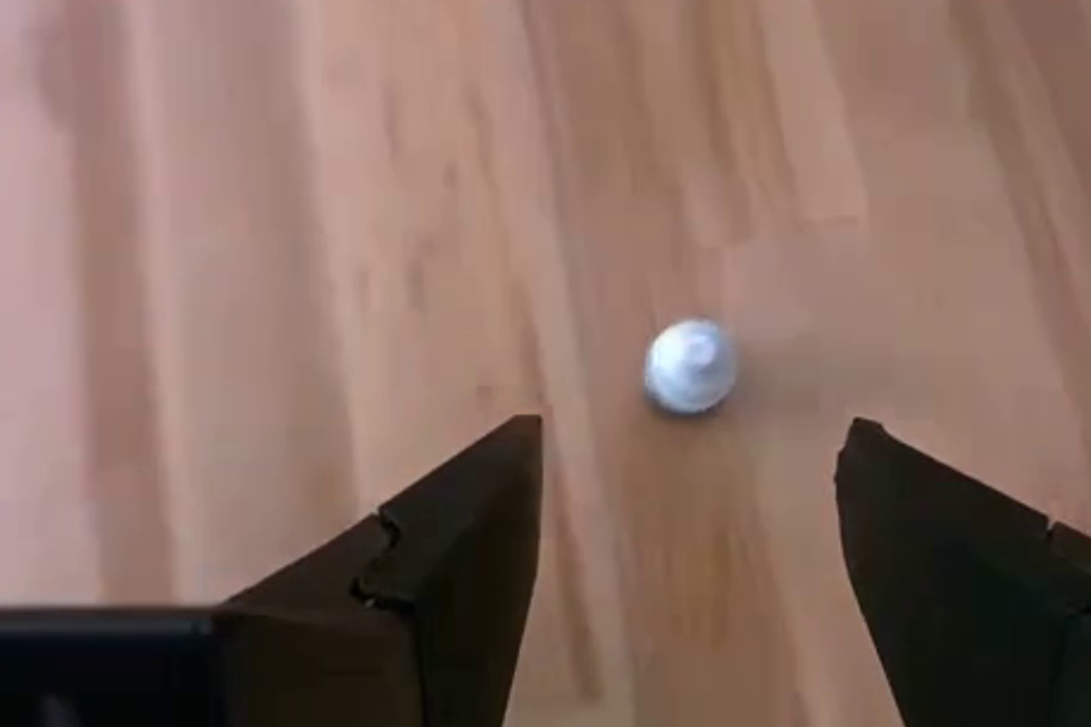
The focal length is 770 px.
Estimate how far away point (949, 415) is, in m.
0.18
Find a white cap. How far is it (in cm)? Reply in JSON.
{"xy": [689, 363], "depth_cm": 13.9}
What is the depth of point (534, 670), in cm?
17.0
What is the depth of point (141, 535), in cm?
17.5
